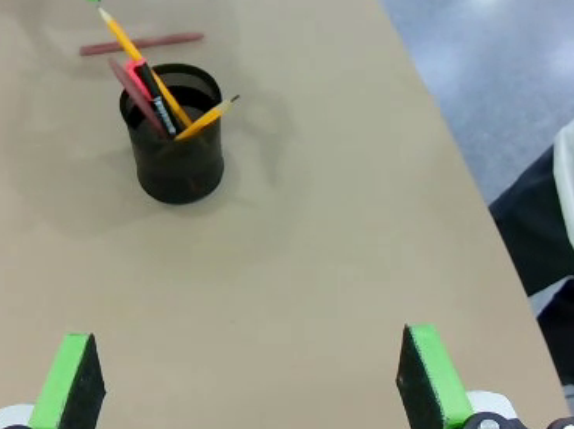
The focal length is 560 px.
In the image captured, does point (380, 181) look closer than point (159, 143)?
No

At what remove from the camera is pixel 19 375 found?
1.361ft

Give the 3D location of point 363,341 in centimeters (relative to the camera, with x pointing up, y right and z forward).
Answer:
(-10.4, 6.3, 45.7)

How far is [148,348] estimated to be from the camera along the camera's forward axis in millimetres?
439

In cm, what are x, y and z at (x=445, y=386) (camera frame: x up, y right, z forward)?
(-3.5, 3.3, 11.0)

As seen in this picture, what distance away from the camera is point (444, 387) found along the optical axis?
0.109 metres

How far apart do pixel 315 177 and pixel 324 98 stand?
99mm

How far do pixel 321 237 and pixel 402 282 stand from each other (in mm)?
82

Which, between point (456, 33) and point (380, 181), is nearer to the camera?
point (380, 181)

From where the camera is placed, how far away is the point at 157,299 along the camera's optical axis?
46.1 cm

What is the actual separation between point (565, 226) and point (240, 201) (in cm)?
46.1

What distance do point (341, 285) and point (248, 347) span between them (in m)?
0.096

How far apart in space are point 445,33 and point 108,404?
198.1 cm

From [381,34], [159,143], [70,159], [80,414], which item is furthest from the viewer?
[381,34]

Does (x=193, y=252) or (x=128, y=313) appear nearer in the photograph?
(x=128, y=313)

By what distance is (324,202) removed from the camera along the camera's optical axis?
1.699 feet

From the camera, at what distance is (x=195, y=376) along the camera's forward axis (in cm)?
43.2

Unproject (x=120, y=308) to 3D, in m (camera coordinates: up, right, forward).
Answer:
(-0.079, -0.137, 0.453)

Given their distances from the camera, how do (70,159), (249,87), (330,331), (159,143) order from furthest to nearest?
(249,87)
(70,159)
(330,331)
(159,143)

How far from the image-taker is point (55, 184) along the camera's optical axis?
0.504 metres

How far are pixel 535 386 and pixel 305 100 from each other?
357 mm

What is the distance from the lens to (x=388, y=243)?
503mm

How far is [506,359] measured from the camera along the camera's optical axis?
457mm
